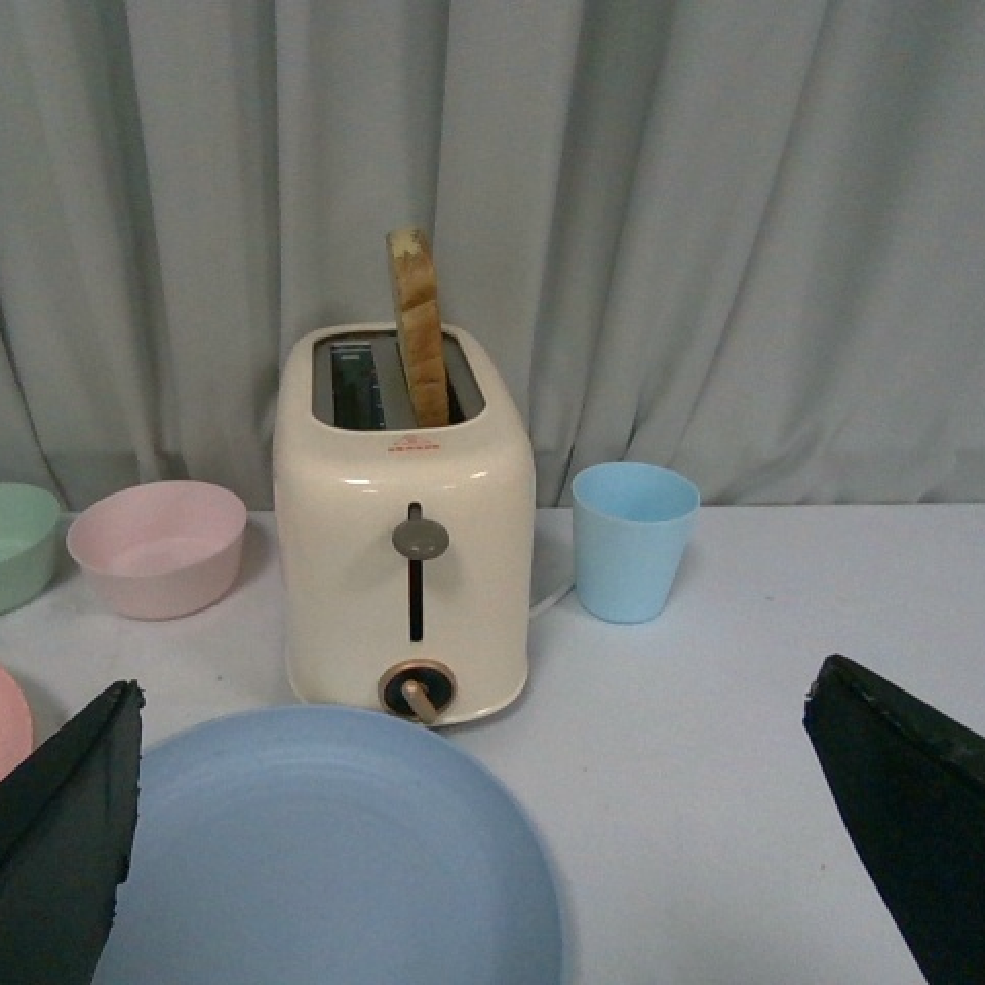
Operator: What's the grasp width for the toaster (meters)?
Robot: 0.120 m
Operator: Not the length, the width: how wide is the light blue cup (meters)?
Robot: 0.064 m
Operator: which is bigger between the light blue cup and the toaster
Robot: The toaster
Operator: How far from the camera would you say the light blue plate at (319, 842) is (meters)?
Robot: 0.373 m
